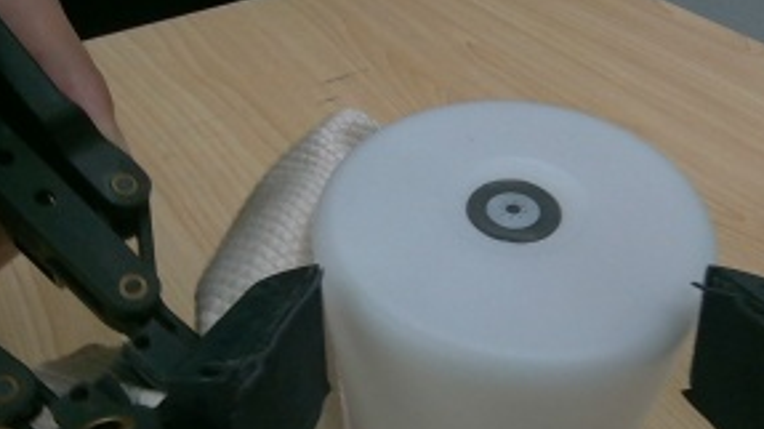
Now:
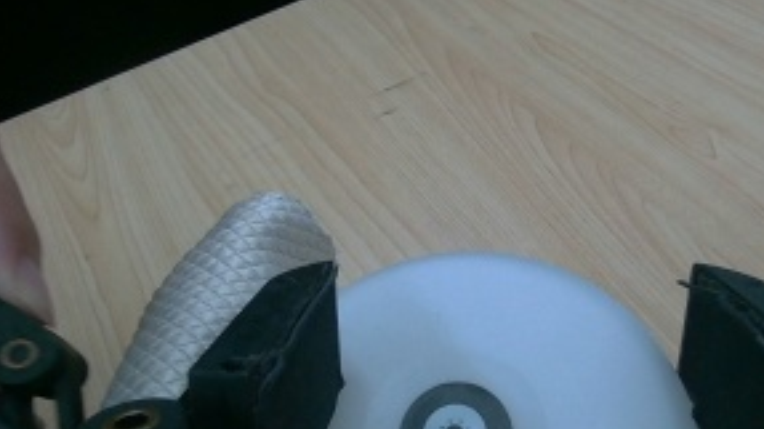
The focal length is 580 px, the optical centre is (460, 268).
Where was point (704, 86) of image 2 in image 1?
[620, 95]
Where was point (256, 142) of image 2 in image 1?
[196, 118]
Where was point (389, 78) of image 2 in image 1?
[332, 71]
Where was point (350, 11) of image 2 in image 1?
[292, 13]
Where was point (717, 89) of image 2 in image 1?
[631, 97]
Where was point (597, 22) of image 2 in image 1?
[526, 39]
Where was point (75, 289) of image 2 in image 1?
out of view
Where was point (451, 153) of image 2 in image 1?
hidden
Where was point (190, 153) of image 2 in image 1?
[124, 124]
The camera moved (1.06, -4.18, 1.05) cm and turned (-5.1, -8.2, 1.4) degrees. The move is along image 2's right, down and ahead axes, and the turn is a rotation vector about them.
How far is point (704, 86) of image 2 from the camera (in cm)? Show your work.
Same point in image 1: (620, 95)
Lens distortion: small
Corrected for the turn = (620, 95) rotated by (5.1, 8.2, -1.4) degrees = (715, 21)
Parallax in y = 21 - 86 = -65 px
Pixels from centre = 21 - 268 = -247 px
Depth = (focal length * move down - pixels from centre * move ahead) / parallax = (580 * (-4.18) - (-247) * 1.05) / (-65) = (-2424.4 - (-259.35)) / (-65) = -2165.05 / (-65) = 33.3 cm
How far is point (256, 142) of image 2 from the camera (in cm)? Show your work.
Same point in image 1: (196, 118)
Lens distortion: small
Corrected for the turn = (196, 118) rotated by (5.1, 8.2, -1.4) degrees = (281, 76)
Parallax in y = 76 - 142 = -66 px
Pixels from centre = 76 - 268 = -192 px
Depth = (focal length * move down - pixels from centre * move ahead) / parallax = (580 * (-4.18) - (-192) * 1.05) / (-66) = (-2424.4 - (-201.6)) / (-66) = -2222.8 / (-66) = 33.7 cm
